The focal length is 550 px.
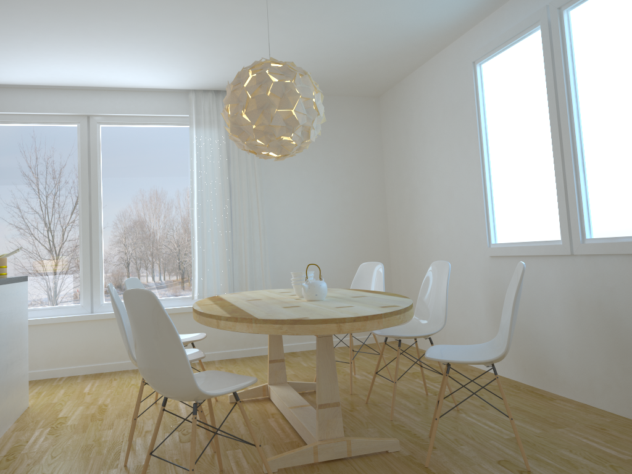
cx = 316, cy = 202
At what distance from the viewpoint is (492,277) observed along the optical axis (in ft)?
13.7

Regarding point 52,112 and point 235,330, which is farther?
point 52,112

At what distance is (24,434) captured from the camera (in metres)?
3.33

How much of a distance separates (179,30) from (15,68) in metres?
1.66

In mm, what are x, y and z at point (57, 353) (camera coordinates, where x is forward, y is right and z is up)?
(5009, -2369, -1383)

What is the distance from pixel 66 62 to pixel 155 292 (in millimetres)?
2265

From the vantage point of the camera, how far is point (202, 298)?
17.4ft

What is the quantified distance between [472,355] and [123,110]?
4.14m

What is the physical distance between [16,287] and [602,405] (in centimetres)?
381

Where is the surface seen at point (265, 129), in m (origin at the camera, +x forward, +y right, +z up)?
(3.17, -0.30, 0.43)

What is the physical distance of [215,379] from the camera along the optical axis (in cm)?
246

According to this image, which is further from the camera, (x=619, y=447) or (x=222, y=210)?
(x=222, y=210)

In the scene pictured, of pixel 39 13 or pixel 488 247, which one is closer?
pixel 39 13

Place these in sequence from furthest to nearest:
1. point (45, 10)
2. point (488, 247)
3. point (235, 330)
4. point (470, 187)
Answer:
point (470, 187) → point (488, 247) → point (45, 10) → point (235, 330)

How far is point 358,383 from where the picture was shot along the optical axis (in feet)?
13.5

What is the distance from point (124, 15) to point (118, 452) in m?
2.77

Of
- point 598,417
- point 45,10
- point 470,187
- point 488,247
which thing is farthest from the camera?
point 470,187

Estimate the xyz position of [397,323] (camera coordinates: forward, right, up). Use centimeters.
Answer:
(242, 36, -54)

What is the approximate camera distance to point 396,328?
3.65m

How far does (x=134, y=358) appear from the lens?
109 inches

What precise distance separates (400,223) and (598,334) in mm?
2721

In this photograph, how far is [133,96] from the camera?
5.43 m

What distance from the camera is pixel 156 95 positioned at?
5491mm
